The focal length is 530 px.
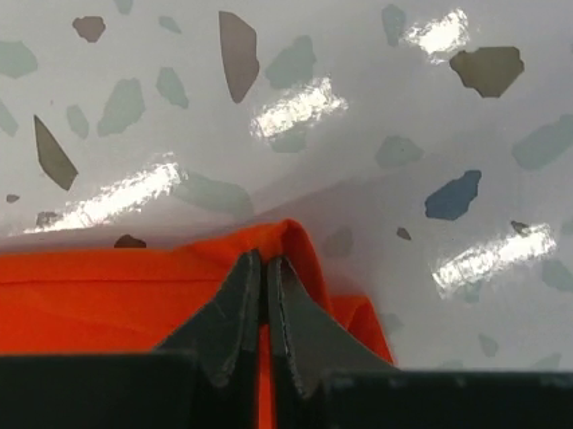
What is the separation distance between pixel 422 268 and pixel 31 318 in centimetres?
14.2

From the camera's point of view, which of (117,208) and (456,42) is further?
(117,208)

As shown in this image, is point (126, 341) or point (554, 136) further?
point (126, 341)

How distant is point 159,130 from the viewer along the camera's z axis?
0.565ft

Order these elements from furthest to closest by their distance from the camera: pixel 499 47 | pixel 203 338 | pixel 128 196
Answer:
pixel 128 196
pixel 499 47
pixel 203 338

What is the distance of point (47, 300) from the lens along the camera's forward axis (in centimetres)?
19.1

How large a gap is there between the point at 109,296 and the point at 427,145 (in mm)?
120

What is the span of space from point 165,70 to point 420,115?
0.266ft

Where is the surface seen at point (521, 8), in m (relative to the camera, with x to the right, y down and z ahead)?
(0.066, -0.058, 0.148)

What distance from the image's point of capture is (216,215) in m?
0.18

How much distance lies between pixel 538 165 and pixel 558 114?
0.051 ft

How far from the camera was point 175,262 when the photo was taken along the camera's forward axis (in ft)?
0.59

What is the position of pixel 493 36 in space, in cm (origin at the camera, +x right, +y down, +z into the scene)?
(5.9, -5.1, 15.1)

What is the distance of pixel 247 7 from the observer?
15.9 cm

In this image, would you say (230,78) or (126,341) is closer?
(230,78)

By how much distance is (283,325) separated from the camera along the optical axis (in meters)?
0.09

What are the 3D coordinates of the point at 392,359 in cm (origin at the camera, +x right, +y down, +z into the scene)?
(3.5, 4.8, 17.8)

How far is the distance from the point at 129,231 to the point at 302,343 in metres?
0.11

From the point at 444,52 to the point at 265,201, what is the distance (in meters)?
0.07

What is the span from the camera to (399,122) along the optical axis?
16.0 cm

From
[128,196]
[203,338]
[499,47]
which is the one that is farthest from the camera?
[128,196]

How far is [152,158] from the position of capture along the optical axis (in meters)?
0.17

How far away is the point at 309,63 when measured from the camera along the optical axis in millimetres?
160
